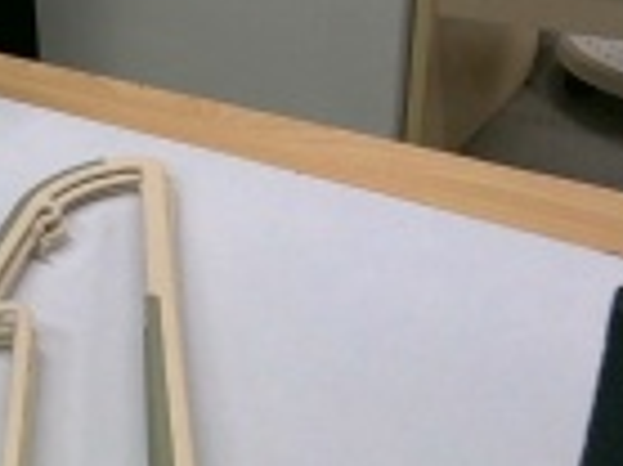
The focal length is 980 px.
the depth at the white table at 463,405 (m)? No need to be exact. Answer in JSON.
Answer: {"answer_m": 0.37}
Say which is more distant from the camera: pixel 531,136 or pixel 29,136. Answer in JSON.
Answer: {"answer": "pixel 531,136"}
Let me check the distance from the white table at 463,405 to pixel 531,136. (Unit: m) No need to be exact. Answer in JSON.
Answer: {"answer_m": 1.64}
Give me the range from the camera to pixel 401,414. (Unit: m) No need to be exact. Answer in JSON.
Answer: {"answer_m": 0.36}
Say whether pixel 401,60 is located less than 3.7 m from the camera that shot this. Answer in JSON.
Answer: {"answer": true}
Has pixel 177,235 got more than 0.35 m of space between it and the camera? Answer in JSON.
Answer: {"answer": true}
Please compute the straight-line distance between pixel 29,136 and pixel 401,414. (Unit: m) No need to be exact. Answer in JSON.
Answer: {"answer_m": 0.30}
